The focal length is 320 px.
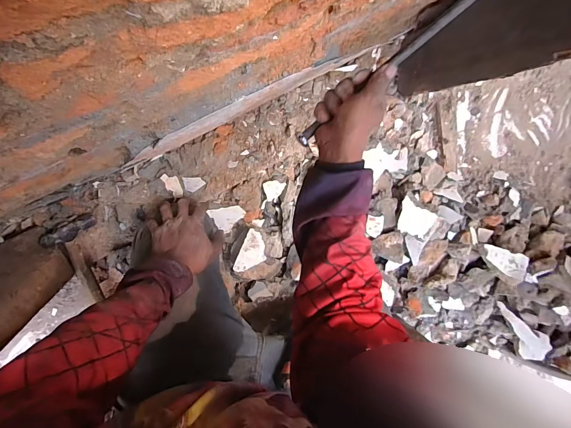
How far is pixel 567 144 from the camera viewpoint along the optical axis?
36.80 inches

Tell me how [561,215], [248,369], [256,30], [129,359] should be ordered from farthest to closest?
[561,215] > [248,369] > [129,359] > [256,30]

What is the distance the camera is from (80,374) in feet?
1.069

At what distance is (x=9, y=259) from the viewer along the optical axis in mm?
433

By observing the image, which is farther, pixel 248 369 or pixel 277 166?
pixel 277 166

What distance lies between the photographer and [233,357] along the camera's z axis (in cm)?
53.1

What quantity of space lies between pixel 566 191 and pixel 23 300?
124.6cm

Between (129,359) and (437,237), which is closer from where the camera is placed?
(129,359)

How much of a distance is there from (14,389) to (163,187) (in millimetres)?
385

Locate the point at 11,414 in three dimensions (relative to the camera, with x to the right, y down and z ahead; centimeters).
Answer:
(-23.1, 16.9, 25.2)

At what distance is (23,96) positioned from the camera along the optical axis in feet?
0.459

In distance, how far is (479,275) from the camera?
84.4 centimetres

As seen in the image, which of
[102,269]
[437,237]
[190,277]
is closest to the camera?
[190,277]

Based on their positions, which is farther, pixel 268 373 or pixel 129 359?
pixel 268 373

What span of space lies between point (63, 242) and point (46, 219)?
0.062 m

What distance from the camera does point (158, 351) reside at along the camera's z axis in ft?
1.598

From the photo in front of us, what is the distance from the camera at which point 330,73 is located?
2.077 ft

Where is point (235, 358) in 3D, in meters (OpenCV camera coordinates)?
(-0.086, 0.236, 0.531)

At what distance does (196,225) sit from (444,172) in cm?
58.1

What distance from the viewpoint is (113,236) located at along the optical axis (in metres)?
0.598

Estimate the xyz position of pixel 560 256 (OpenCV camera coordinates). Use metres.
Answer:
(0.642, 0.098, 0.852)

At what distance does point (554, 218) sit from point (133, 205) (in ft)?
3.268

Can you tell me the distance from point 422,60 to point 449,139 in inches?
10.62
